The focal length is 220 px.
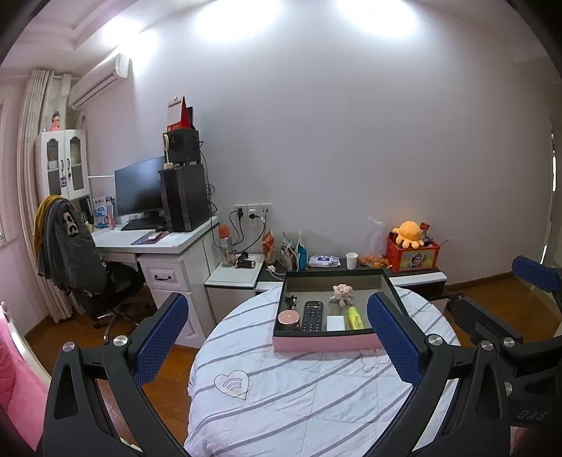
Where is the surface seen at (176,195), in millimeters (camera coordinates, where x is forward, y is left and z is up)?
(1081, 539, 196)

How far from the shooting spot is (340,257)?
4.609ft

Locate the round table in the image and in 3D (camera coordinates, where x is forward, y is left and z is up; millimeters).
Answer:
(281, 397), at (281, -9, -274)

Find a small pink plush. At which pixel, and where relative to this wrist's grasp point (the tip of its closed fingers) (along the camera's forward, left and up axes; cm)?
(341, 292), offset (35.5, -15.8, -11.1)

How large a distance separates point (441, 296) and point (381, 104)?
1262 mm

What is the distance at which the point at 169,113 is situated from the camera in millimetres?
1030

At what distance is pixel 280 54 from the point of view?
1.060 metres

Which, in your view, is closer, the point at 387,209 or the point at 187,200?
the point at 187,200

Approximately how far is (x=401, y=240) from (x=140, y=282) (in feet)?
5.834

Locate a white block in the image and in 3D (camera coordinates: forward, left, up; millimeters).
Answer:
(335,322), at (421, -126, -193)

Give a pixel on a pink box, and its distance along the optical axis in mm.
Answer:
[324, 343], 367 mm

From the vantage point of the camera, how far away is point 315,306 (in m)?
0.495

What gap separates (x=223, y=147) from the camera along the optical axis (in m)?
1.298

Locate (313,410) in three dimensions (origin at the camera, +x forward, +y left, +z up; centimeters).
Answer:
(24.9, -5.9, -28.1)

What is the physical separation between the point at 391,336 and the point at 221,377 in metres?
0.360

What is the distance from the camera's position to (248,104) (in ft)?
3.923

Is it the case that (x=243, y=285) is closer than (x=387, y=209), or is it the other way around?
(x=243, y=285)

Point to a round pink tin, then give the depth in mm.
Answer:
(288,318), 411 mm

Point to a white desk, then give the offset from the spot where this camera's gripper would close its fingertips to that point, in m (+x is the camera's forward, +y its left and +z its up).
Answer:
(158, 246), offset (0.826, 0.581, -0.039)

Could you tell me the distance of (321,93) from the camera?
111.6 cm

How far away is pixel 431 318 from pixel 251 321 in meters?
0.441

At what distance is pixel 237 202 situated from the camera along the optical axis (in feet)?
4.613

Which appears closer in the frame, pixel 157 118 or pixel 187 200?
pixel 187 200
